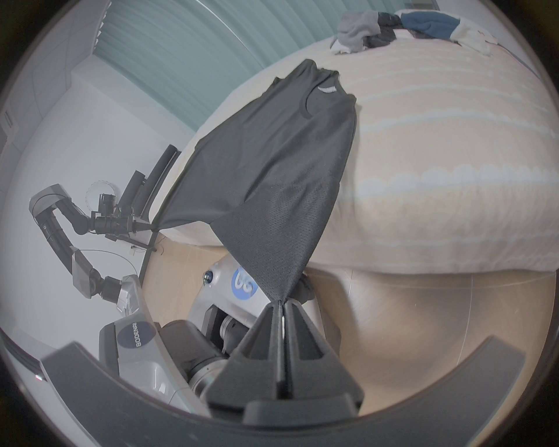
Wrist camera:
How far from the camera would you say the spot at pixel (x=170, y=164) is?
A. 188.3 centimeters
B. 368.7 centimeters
A

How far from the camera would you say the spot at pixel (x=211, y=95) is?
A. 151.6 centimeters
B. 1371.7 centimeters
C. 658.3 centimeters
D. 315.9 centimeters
A

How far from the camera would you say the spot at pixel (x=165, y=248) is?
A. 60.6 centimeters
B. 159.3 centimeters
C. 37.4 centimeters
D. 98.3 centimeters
B

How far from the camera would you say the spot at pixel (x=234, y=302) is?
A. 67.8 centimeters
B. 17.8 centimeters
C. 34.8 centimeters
C

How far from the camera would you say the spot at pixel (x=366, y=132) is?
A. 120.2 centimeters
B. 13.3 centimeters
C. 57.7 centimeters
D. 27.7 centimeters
B

